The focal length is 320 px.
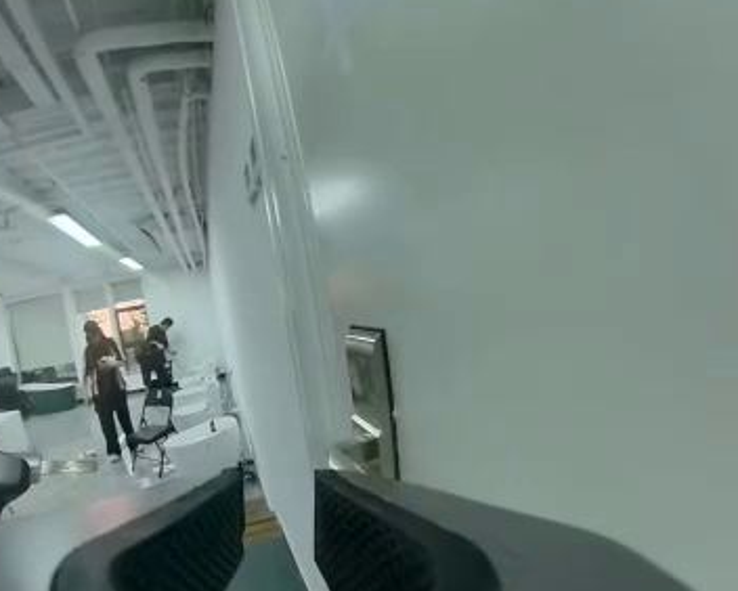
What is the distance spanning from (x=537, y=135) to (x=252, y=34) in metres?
0.540

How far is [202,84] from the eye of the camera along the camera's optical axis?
1.151 m

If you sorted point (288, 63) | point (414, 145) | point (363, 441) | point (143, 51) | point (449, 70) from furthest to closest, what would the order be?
1. point (143, 51)
2. point (288, 63)
3. point (363, 441)
4. point (414, 145)
5. point (449, 70)

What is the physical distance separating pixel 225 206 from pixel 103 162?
153.5 centimetres

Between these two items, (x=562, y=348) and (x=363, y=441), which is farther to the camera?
(x=363, y=441)

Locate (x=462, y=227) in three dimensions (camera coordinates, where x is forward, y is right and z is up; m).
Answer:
(0.198, 0.057, 0.041)

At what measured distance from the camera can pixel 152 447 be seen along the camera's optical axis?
8.817 feet

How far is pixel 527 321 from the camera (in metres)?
0.168

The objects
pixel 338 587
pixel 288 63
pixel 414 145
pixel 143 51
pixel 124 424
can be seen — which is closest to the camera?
pixel 338 587

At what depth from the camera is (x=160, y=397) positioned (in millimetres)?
2664

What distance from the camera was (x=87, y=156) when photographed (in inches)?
62.51

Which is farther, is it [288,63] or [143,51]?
[143,51]

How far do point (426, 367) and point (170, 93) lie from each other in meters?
1.782

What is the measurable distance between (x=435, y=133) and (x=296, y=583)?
164.7 centimetres

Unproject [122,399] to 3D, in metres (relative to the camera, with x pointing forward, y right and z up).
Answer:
(2.697, -2.666, -1.161)

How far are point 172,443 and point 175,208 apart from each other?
2094 mm

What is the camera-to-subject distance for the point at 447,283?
8.58 inches

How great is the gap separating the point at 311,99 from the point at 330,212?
14.0 centimetres

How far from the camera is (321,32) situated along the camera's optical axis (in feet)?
0.932

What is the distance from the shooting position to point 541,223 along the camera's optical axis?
151mm

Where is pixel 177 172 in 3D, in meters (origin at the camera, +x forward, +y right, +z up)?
(1.964, -1.348, 0.937)

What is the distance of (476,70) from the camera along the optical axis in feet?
0.519

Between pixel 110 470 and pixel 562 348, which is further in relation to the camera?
pixel 110 470
